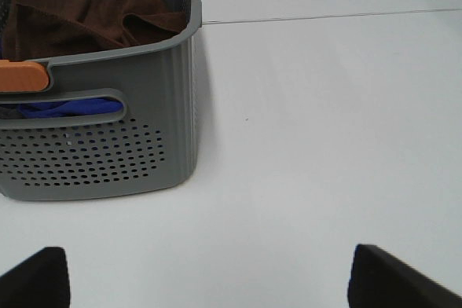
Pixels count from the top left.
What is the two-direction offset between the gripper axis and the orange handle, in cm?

15.0 to the left, 3.6 up

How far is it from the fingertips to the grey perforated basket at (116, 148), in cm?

27.4

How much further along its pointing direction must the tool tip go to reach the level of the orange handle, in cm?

19.5

